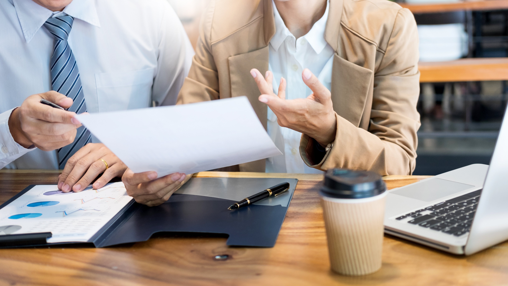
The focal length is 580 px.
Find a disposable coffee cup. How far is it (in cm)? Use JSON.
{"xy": [354, 220], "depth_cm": 64.4}
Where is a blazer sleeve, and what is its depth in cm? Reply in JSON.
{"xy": [385, 114], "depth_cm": 114.1}
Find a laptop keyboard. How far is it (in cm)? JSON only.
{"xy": [447, 215], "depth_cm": 77.4}
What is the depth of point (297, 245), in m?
0.76
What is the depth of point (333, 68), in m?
1.17
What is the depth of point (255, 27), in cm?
123.4
